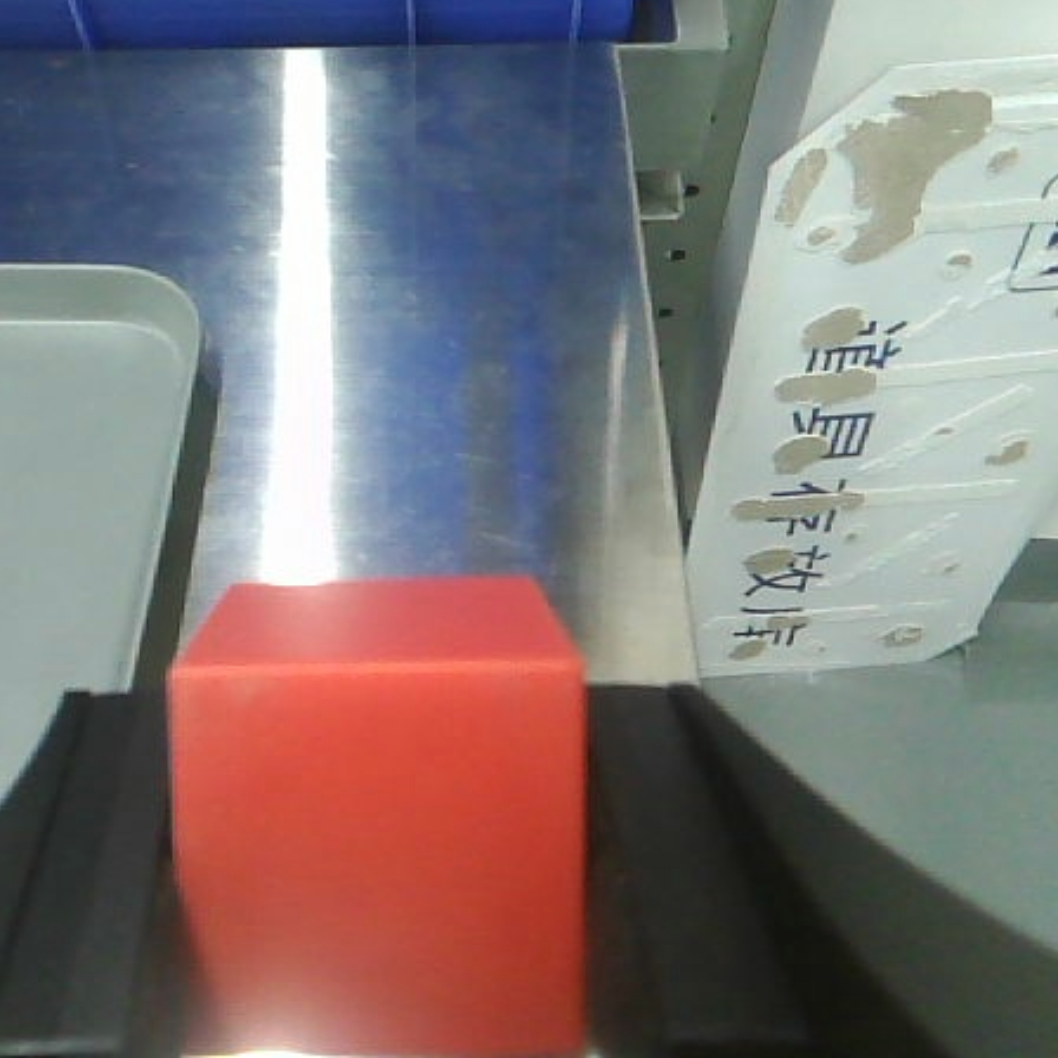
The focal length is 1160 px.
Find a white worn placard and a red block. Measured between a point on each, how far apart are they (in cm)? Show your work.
White worn placard: pixel (926, 371), depth ≈ 84.8 cm
Red block: pixel (381, 733), depth ≈ 9.2 cm
Offset in the image plane ≈ 40.7 cm
Depth offset = 84.8 - 9.2 = 75.6 cm
Total distance = sqrt(offset in the image plane^2 + depth offset^2) = sqrt(40.7^2 + 75.6^2) = 85.9 cm
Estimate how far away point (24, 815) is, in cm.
9.5
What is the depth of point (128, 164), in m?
0.435
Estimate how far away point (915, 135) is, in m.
0.706
